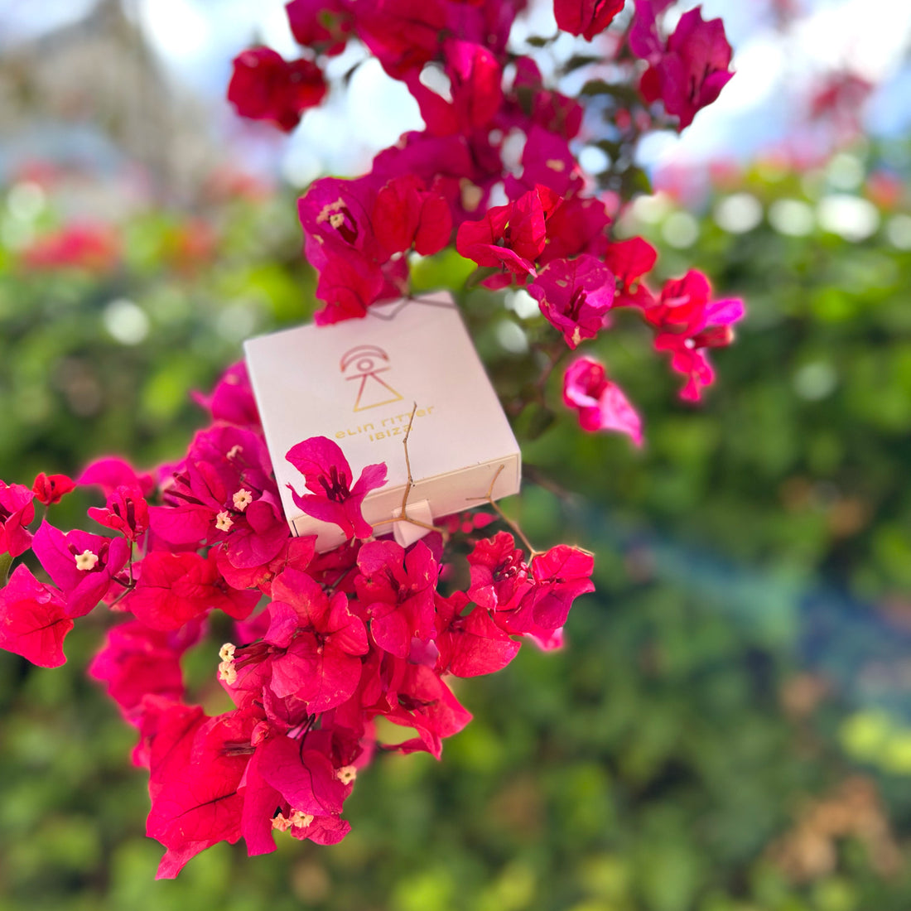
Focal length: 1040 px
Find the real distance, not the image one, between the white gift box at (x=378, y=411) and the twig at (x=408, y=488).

1.6 inches or so.

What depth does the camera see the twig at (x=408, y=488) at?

Estimated at 14.3 inches.

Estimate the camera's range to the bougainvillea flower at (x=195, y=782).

The bougainvillea flower at (x=195, y=782) sits about 13.8 inches away.

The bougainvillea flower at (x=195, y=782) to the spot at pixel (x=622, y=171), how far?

Somewhere around 11.7 inches.

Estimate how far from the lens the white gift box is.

The white gift box sits about 15.3 inches away.

